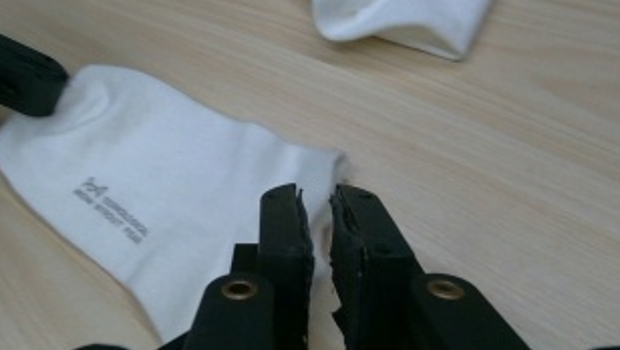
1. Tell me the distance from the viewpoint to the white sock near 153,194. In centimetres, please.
Its depth is about 17.2cm.
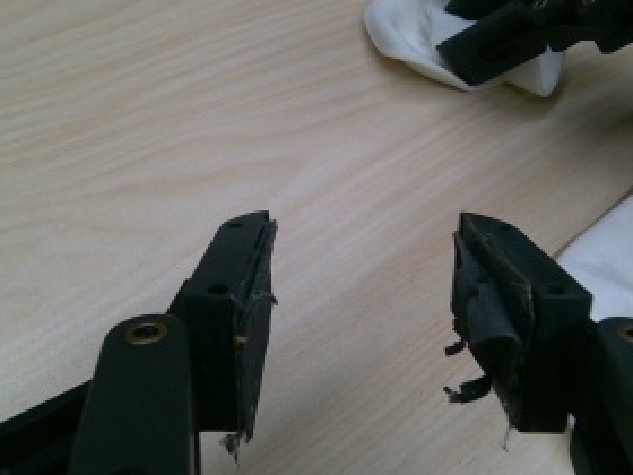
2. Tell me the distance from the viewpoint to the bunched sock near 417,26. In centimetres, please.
Its depth is about 22.8cm.
